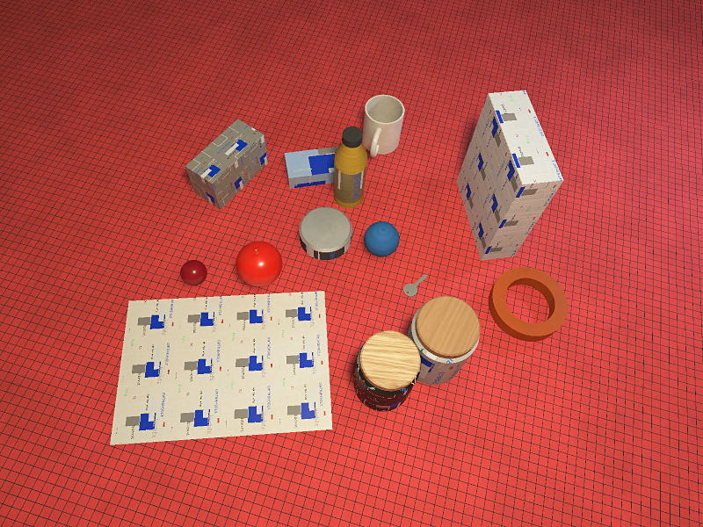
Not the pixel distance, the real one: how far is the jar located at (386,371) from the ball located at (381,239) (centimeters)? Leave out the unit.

23.6

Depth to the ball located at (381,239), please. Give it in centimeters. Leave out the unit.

80.8

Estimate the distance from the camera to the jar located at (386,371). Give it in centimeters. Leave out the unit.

64.4

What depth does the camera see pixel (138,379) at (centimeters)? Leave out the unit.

74.4

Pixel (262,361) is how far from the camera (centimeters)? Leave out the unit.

76.4

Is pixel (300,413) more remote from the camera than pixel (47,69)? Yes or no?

No

